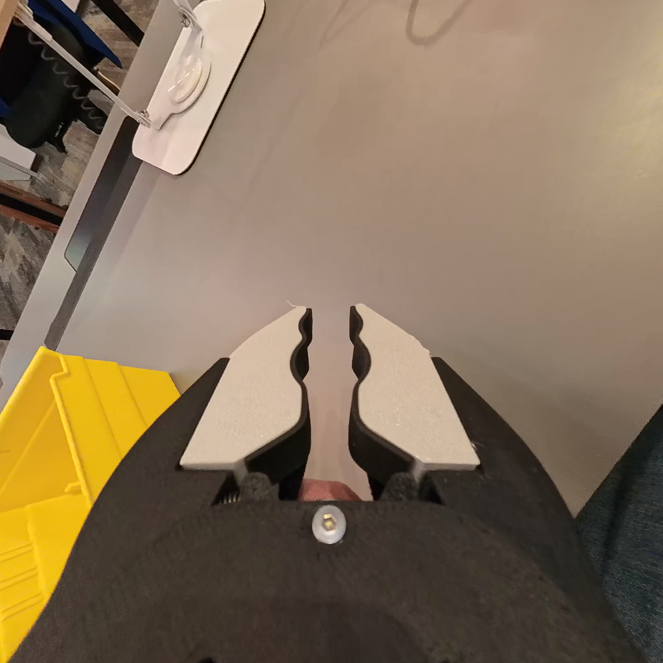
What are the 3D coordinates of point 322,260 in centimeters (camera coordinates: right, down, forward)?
(-0.8, -5.9, 23.2)

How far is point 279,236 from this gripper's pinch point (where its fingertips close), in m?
0.147

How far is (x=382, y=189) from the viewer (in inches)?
8.53

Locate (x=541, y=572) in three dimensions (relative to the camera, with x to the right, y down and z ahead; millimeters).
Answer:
(35, 40, 46)

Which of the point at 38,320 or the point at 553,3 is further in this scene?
the point at 38,320

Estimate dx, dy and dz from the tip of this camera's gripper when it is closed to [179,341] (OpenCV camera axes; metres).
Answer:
(-0.164, 0.021, 0.158)

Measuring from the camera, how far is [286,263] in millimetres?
250

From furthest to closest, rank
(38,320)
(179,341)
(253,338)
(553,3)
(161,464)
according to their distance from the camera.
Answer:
(38,320)
(179,341)
(553,3)
(253,338)
(161,464)

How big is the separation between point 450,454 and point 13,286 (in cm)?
390.4

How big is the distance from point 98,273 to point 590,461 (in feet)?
1.846

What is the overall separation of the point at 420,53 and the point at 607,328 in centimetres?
24.2

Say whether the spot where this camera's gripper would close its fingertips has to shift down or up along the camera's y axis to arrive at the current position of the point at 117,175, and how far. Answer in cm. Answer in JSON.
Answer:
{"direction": "up", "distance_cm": 23.0}

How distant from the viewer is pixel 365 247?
215 millimetres

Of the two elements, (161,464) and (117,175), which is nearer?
(161,464)

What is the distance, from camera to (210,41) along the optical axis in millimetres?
357

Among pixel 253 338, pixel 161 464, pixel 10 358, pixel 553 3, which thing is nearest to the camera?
pixel 161 464

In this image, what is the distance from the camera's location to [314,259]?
23.6cm

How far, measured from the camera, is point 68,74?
1112 millimetres

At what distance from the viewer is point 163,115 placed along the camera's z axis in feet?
1.222

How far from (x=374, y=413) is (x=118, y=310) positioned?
41.8cm

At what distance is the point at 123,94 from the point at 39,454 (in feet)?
1.812

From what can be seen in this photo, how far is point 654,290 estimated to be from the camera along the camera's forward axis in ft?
0.452

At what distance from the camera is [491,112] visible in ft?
0.615

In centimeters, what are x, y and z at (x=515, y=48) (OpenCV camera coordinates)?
(12.3, -18.9, 18.6)

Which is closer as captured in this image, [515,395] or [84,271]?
[515,395]

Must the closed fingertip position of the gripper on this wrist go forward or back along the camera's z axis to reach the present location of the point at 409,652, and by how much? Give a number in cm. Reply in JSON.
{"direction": "back", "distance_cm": 10.6}

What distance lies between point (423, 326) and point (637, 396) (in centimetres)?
10.7
